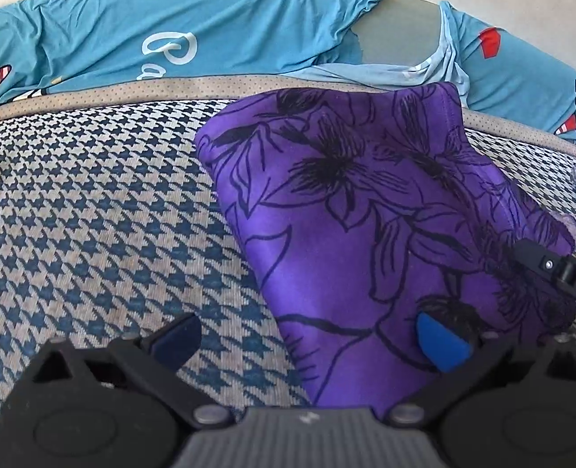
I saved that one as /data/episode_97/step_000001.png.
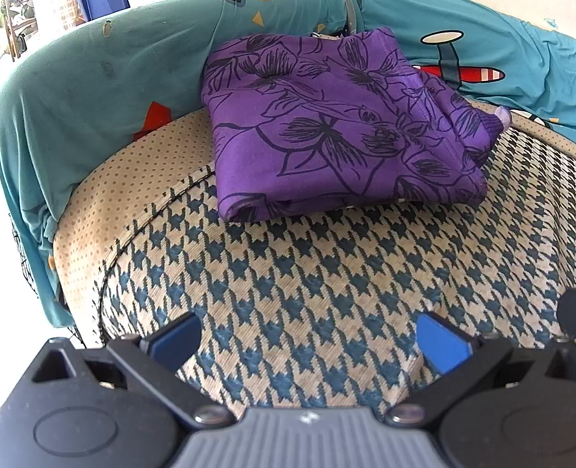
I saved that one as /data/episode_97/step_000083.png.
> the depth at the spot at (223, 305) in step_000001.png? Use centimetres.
20.1 cm
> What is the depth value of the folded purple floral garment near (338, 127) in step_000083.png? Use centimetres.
25.5 cm
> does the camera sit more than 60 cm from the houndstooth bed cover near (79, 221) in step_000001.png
no
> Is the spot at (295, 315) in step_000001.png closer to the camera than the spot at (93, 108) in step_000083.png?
yes
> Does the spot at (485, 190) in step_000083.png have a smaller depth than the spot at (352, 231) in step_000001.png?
no
